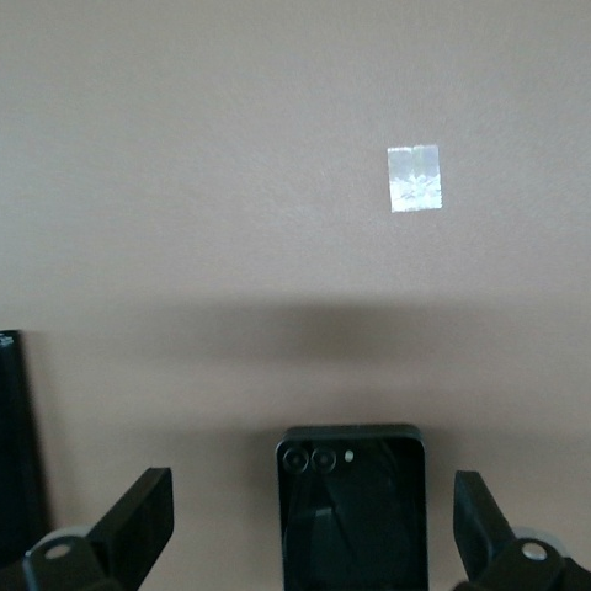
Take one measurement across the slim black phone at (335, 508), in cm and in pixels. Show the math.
Real span ≈ 6.7 cm
Endpoints: (281, 510), (425, 507)
Span in the image = √((425 - 281)² + (510 - 507)²) = 144 px
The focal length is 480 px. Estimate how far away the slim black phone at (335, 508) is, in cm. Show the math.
Depth = focal length × real span / span in the image = 480 × 6.7 / 144 = 22.3 cm
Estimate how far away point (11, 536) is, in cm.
24.1
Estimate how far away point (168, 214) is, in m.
0.229
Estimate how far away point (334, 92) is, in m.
0.220
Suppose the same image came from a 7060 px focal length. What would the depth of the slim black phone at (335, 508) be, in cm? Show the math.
Depth = focal length × real span / span in the image = 7060 × 6.7 / 144 = 328.5 cm
